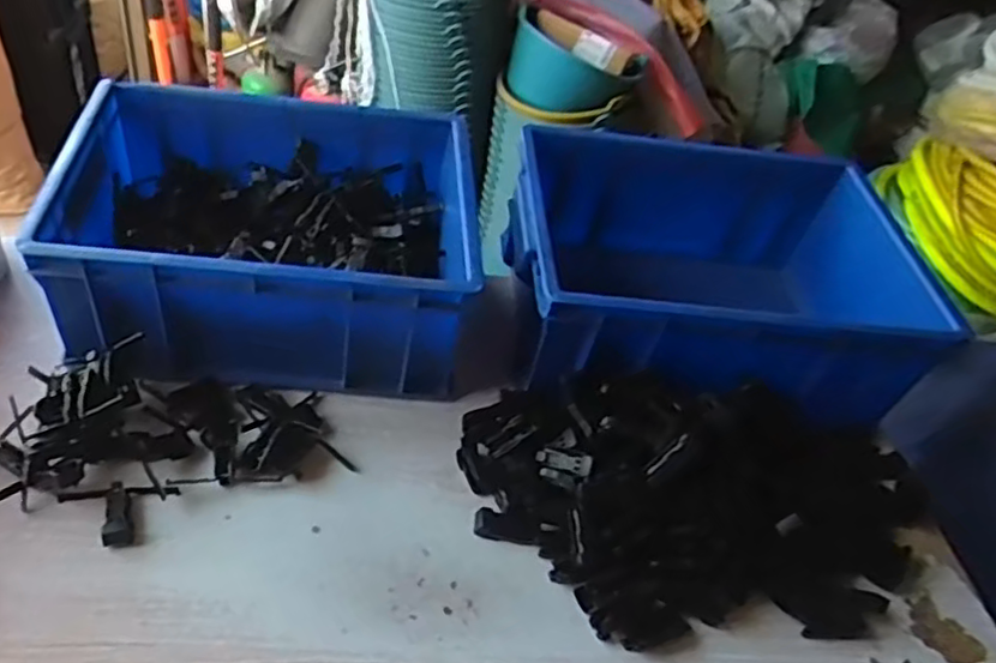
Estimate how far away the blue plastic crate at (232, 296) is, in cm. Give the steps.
Edge pixels: (17, 236), (483, 287)
Physical size ≈ 42.0 cm
Size in pixels = √((483 - 17)² + (287 - 236)²) = 469 px
Focal length ≈ 750 px
Depth = focal length · physical size / size in pixels = 750 · 42.0 / 469 = 67.2 cm
